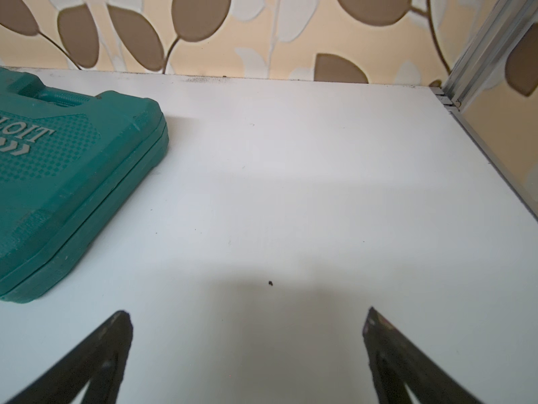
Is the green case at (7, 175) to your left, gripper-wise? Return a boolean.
True
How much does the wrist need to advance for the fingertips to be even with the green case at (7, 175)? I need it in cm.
The green case at (7, 175) is 9.3 cm ahead.
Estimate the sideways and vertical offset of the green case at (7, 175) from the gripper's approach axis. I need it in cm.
It's 18.1 cm left and 2.7 cm up.
